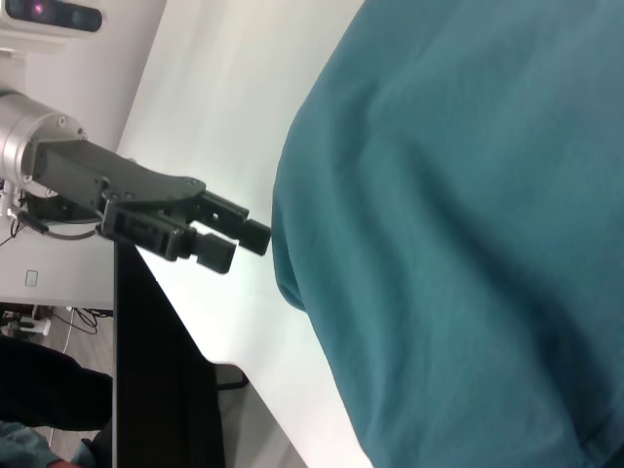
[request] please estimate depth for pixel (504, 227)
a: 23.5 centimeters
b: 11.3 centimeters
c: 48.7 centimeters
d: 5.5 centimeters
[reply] a
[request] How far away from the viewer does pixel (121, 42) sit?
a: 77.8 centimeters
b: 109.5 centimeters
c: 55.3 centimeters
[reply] a
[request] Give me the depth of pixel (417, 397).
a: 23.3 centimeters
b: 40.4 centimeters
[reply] a
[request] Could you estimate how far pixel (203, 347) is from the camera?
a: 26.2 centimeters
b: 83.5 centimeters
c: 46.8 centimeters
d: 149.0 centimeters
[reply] c
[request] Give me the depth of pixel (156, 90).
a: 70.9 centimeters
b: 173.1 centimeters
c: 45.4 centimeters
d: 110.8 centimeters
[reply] a
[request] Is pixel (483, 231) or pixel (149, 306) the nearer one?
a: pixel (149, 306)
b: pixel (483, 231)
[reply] b
